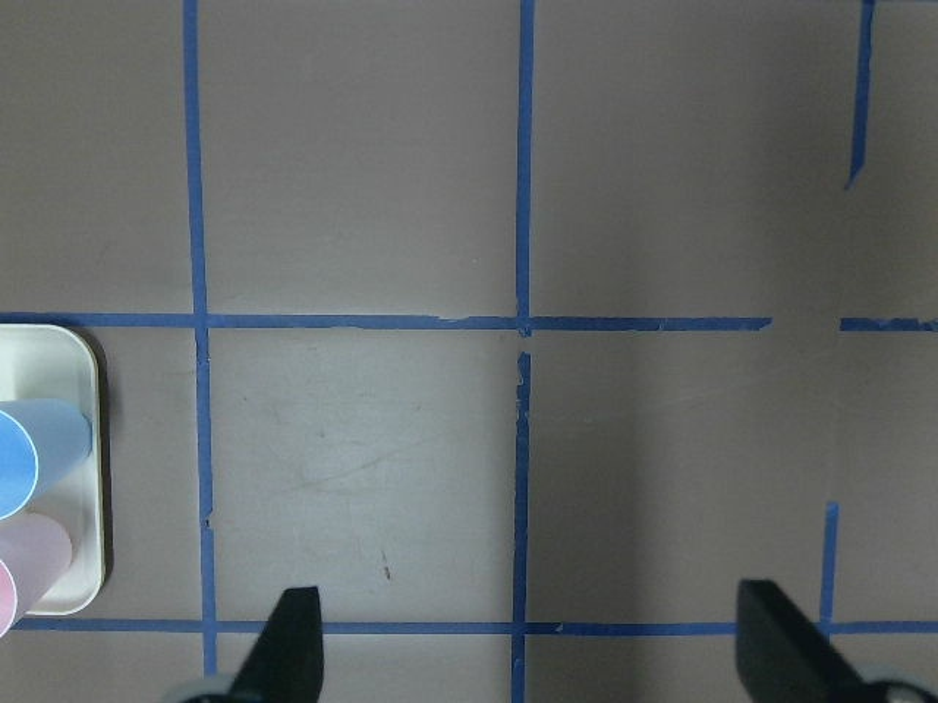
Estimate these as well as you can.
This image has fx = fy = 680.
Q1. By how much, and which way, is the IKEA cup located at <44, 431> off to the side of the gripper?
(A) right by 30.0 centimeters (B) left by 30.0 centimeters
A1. (B) left by 30.0 centimeters

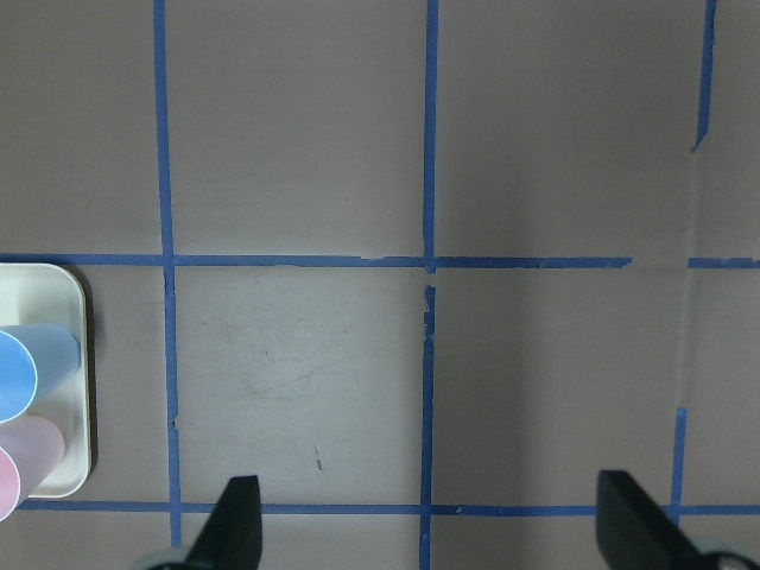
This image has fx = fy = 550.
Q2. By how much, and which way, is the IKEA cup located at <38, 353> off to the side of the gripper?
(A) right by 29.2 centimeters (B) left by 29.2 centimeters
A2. (B) left by 29.2 centimeters

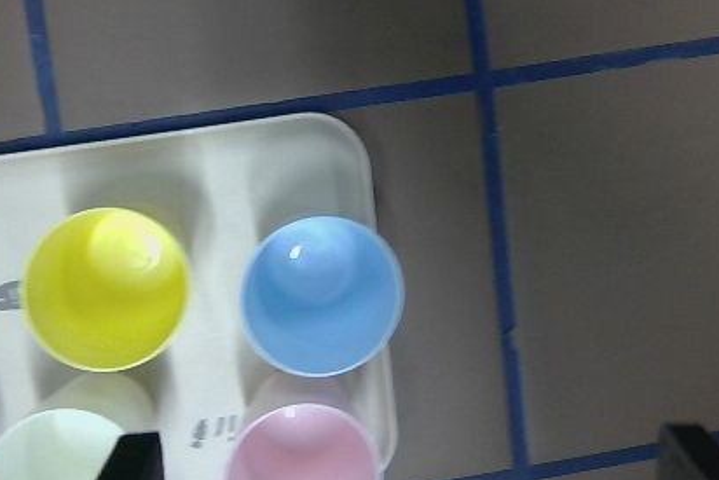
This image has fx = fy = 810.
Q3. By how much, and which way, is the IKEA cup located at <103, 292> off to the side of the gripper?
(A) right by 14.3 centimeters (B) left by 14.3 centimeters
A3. (B) left by 14.3 centimeters

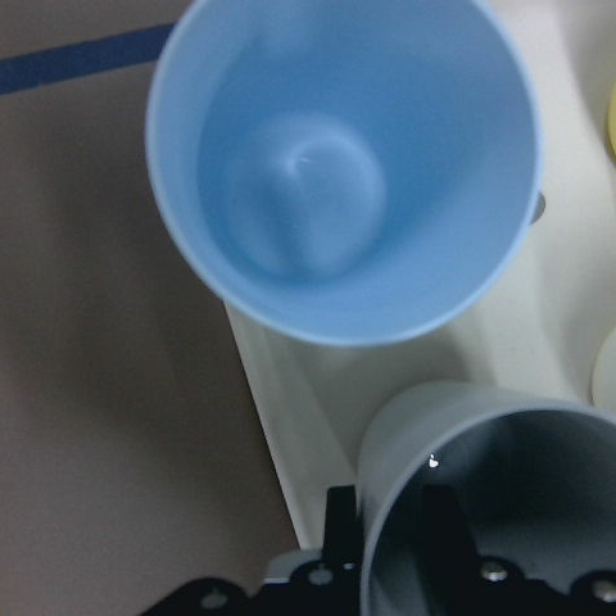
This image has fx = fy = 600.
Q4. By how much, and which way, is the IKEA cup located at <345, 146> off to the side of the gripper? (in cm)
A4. left by 1.2 centimeters

